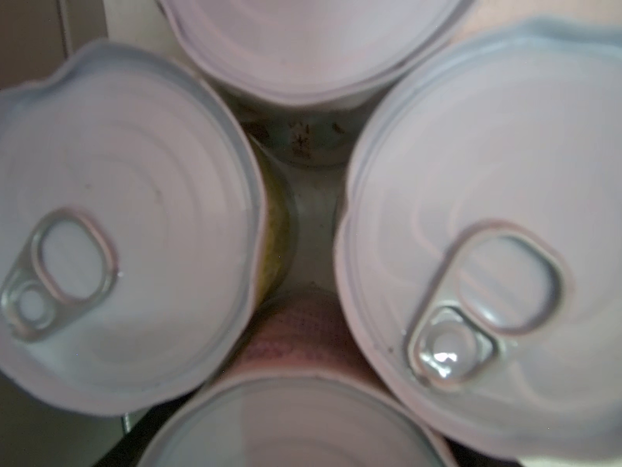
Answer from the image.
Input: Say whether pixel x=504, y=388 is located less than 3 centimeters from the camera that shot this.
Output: no
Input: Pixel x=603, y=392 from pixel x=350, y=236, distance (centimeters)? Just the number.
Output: 5.2
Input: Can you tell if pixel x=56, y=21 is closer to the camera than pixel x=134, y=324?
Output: no
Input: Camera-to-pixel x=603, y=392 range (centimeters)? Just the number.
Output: 4.9
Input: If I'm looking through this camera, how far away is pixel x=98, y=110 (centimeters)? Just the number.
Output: 5.5
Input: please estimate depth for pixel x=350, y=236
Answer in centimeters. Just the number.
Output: 5.1
